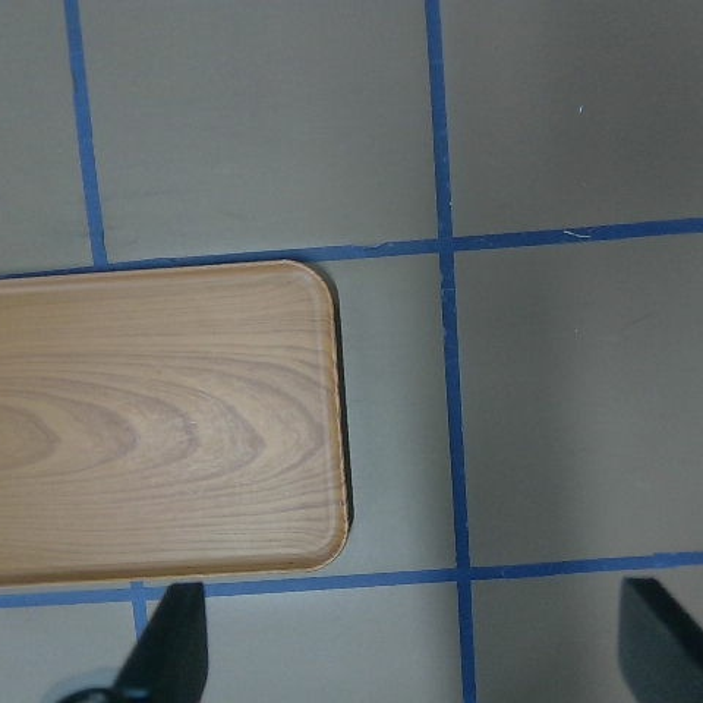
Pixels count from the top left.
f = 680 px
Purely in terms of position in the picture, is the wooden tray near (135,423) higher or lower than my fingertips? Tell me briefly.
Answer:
The wooden tray near (135,423) is higher in the picture.
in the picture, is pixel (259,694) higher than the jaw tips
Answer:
No.
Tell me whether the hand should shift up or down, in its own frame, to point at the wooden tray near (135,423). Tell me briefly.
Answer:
It's down in the gripper's frame.
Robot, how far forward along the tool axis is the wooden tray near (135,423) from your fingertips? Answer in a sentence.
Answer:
In the pointing direction, the distance still to close between the jaws and the wooden tray is 0.330 metres.
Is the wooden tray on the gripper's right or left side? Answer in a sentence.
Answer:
To reach the wooden tray, the hand has to go left.
